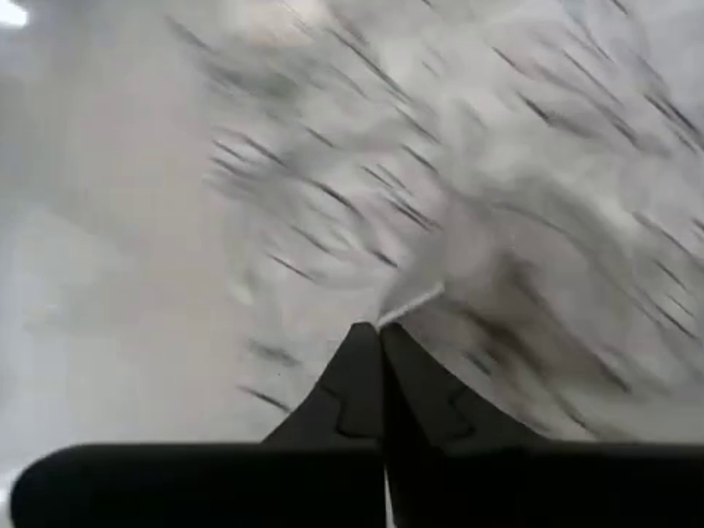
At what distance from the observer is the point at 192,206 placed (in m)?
0.22

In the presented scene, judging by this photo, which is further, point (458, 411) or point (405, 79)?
point (405, 79)

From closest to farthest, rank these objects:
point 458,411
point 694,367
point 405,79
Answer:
1. point 458,411
2. point 694,367
3. point 405,79

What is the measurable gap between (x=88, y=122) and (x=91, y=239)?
0.07 metres

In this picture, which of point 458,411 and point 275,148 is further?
point 275,148

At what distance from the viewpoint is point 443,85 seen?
209mm

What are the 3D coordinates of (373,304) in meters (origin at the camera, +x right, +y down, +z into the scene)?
(0.008, 0.016, 0.186)

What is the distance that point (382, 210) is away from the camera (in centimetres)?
19.7

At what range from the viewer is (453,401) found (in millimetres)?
70

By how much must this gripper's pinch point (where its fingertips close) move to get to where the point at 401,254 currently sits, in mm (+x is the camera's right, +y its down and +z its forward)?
(14, -23, 80)

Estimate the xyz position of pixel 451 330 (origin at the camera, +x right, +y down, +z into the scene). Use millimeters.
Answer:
(36, 24, 175)

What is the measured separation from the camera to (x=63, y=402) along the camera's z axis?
0.20 m

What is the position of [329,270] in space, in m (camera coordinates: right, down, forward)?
(-0.010, 0.003, 0.194)

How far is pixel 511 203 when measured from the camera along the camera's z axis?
18.4cm

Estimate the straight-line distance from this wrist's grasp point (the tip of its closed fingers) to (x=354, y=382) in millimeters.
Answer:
34

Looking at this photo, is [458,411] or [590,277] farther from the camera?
[590,277]

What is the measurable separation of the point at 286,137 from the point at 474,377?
0.13 m

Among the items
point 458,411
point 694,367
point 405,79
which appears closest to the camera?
point 458,411

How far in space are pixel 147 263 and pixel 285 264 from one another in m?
0.07

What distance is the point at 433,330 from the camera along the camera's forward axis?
177mm

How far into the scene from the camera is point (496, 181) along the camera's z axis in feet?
0.62

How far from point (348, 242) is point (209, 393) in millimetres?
84

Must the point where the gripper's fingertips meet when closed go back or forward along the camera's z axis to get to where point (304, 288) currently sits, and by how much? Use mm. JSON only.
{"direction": "forward", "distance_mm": 85}

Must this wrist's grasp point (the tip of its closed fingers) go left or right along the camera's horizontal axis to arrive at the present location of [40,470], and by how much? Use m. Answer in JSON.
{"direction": "left", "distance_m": 0.029}

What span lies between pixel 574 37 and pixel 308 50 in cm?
11.8

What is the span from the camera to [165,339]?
0.20 metres

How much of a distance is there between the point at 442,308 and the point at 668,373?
0.242ft
